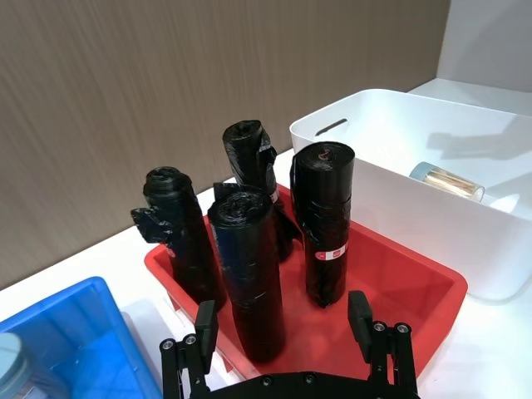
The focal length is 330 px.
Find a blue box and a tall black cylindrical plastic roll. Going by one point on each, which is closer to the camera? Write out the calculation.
Blue box: at (75, 332), depth: about 31.2 cm
Tall black cylindrical plastic roll: at (322, 166), depth: about 24.8 cm
Depths: 24.8 < 31.2
Answer: tall black cylindrical plastic roll
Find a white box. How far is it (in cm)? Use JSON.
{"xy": [394, 130], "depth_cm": 50.4}
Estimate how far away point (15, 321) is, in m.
0.28
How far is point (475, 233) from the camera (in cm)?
27.7
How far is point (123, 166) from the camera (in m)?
0.44
